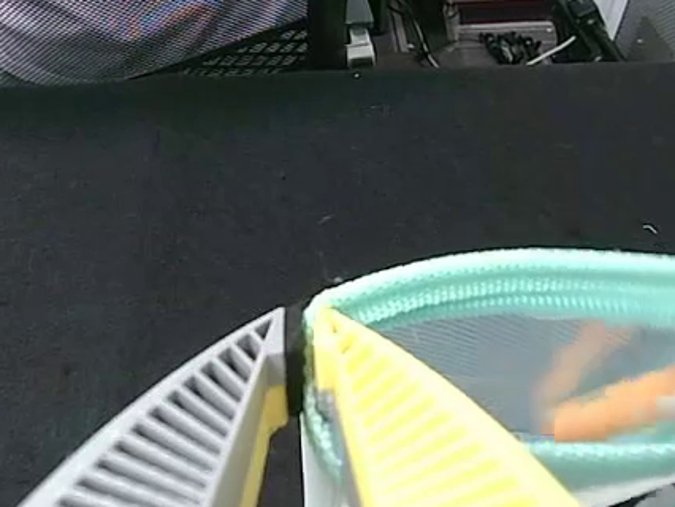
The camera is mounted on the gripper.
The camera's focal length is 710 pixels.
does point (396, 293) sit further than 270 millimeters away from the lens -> No
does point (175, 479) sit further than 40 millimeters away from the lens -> Yes
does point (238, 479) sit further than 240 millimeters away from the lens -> No
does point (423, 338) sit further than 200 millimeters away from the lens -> No
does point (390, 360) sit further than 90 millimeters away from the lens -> Yes
